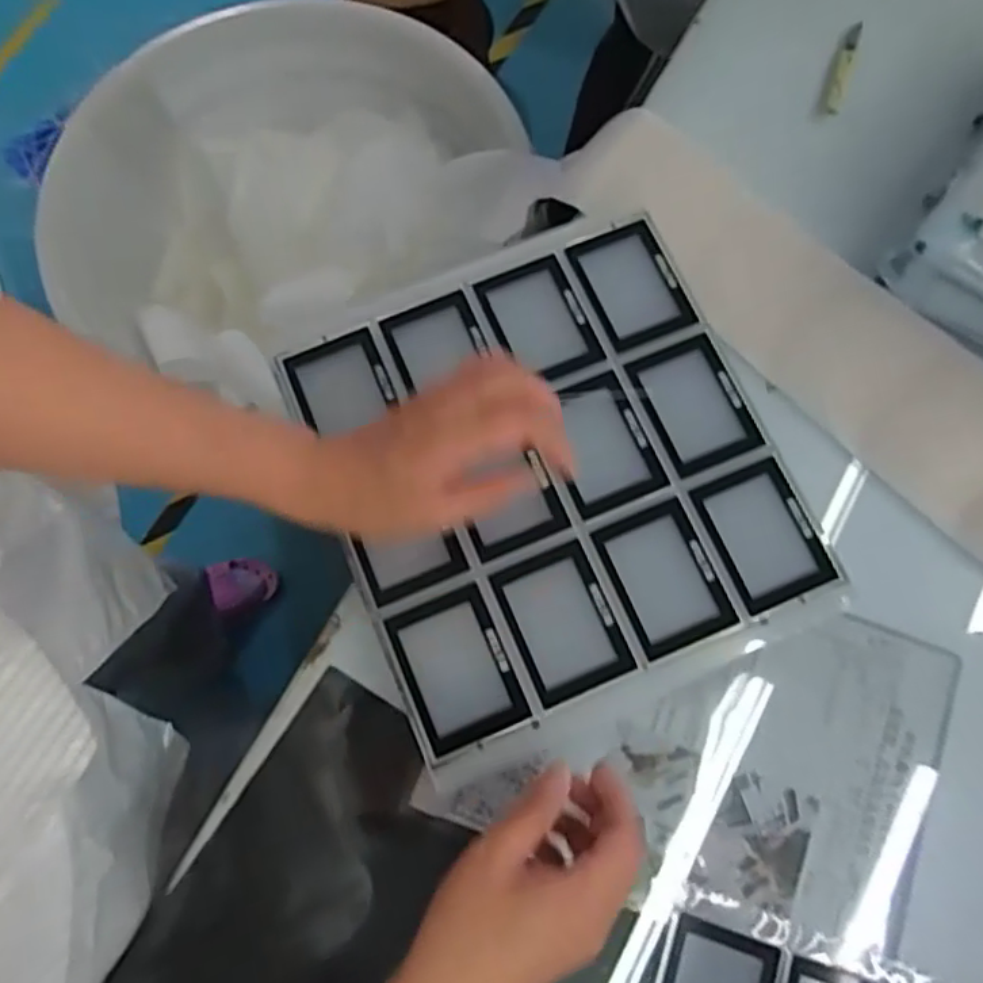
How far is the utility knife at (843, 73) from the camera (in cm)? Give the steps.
Edges: (854, 24), (829, 115)
Real size parallel to the image plane ~ 7.4 cm
Size in pixels = sqrt((854 - 829)**2 + (115 - 24)**2) = 94 px
Focal length ~ 770 px
Distance = focal length * real size / size in pixels = 770 * 7.4 / 94 = 60.6 cm
